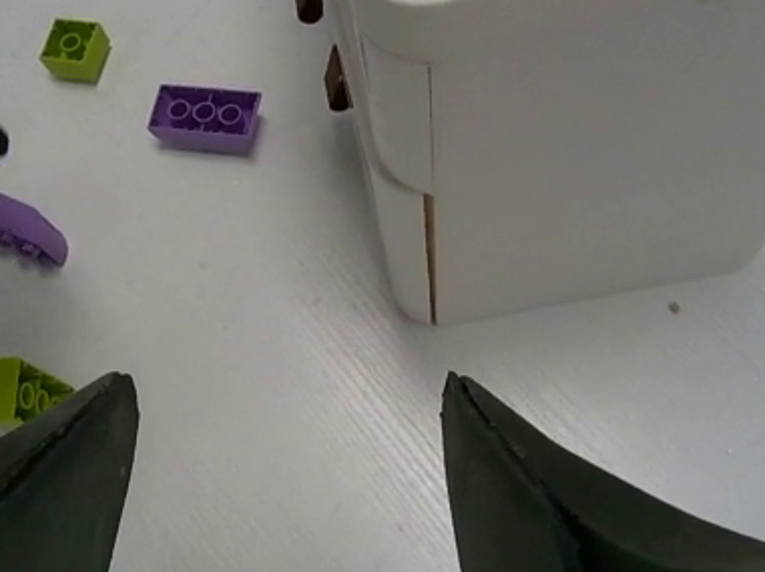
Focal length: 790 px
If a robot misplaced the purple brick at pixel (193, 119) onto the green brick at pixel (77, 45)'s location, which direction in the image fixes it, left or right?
Right
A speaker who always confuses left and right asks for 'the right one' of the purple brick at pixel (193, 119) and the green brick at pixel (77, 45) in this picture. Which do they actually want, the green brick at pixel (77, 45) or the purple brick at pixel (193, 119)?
The green brick
